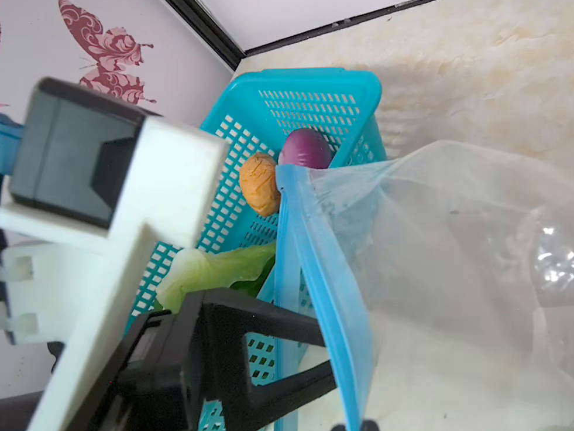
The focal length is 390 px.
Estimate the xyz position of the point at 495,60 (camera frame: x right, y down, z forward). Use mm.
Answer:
(219, -153, 382)

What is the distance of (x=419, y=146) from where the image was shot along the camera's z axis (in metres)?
0.40

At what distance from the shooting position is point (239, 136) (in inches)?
20.64

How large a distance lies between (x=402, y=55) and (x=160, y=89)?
47.9 cm

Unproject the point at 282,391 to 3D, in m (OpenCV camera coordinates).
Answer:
(-0.001, 0.078, 0.189)

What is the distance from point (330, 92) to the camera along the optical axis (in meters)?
0.38

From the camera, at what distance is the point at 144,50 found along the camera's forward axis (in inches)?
29.99

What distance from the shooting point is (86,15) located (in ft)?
2.30

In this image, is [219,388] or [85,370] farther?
[219,388]

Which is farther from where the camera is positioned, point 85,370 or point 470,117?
point 470,117

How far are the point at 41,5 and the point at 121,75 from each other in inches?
5.20

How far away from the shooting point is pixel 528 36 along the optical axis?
0.37 metres

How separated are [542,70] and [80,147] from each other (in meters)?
0.39

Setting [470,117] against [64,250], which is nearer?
[64,250]

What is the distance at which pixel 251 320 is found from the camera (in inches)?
7.08

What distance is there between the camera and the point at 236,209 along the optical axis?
53.5 cm

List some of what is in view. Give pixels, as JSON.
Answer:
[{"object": "zip-top bag", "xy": [567, 250]}]

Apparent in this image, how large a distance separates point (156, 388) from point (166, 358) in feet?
0.04
